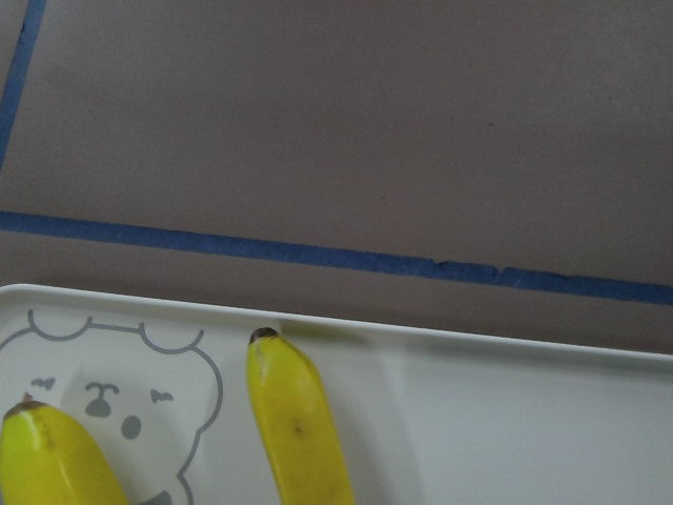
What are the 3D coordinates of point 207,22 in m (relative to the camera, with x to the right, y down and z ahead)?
(-0.072, -0.129, 0.271)

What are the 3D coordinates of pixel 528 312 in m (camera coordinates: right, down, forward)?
(0.094, 0.028, 0.241)

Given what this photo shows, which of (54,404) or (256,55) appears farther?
(256,55)

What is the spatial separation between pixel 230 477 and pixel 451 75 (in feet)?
0.760

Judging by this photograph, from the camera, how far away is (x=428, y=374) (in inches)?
9.18

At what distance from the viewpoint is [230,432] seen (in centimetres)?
22.7

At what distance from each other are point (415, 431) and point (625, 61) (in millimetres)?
228

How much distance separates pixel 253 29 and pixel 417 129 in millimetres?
107

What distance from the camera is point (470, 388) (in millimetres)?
232

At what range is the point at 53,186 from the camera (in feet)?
0.824

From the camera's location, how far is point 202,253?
0.804ft

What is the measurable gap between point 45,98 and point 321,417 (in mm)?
221

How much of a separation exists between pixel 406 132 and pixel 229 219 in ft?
0.338

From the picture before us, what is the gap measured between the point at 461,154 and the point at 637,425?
0.156 metres

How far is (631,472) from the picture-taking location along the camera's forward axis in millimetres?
225

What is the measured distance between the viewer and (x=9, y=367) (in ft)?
0.758

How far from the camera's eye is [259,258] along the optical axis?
0.245 meters

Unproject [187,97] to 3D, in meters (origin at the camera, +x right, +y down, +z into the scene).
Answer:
(-0.080, -0.085, 0.262)

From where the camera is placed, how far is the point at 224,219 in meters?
0.248

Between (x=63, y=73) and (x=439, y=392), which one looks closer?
(x=439, y=392)
